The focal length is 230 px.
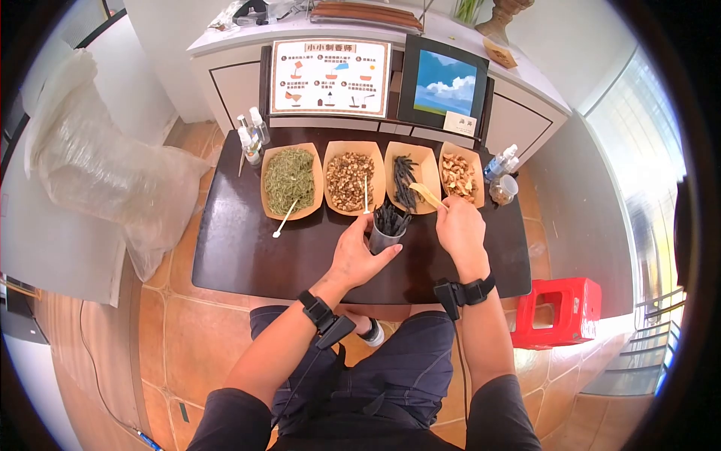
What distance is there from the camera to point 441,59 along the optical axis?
41.4cm

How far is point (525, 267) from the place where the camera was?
1.403 ft

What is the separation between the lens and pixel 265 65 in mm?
437

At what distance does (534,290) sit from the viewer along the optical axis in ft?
2.504

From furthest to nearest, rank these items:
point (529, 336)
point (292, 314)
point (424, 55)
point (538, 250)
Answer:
point (538, 250) > point (529, 336) > point (424, 55) > point (292, 314)

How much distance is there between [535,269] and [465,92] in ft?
3.656

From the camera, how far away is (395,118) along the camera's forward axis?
527 mm

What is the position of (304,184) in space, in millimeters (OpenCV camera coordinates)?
(-72, -98, 442)

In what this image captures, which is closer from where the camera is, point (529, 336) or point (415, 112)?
point (415, 112)

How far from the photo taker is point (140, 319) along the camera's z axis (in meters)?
0.834

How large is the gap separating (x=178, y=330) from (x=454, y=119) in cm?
140.8

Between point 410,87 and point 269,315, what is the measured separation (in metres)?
0.637

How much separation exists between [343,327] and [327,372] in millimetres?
174

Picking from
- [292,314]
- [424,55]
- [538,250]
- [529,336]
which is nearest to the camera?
[292,314]

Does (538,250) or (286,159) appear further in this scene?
(538,250)

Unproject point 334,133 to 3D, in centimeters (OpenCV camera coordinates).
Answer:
(-4.1, -58.2, 124.6)

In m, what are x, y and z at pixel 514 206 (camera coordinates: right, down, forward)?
(0.457, -0.074, 0.482)

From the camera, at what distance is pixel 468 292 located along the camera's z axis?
298 mm

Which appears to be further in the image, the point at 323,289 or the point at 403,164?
the point at 403,164

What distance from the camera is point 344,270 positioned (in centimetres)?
36.5

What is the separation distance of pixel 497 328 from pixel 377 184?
1.138 feet

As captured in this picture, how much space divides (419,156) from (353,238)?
0.272 m

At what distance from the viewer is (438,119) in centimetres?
51.4
